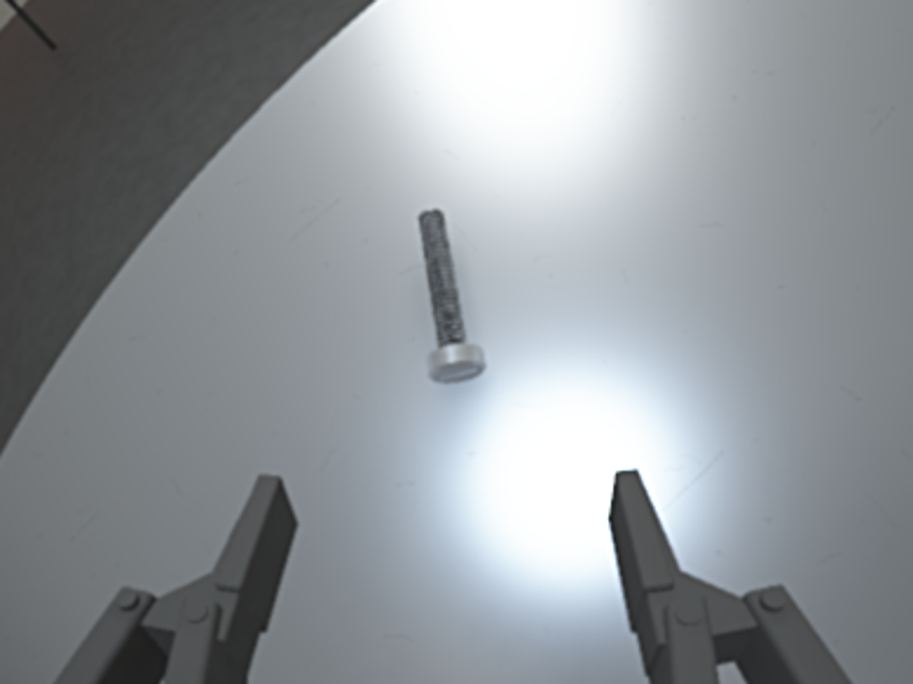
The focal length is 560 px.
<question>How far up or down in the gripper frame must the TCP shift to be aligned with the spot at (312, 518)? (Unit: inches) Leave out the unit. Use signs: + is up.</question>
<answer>-3.5</answer>
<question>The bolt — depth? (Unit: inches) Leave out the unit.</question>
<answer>8.6</answer>
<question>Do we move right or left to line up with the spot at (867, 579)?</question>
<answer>right</answer>
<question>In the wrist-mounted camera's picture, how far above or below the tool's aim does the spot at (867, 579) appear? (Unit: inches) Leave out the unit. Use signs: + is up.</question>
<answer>-3.0</answer>
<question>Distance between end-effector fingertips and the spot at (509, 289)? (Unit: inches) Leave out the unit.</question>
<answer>5.3</answer>
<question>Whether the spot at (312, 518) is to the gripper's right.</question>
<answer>no</answer>
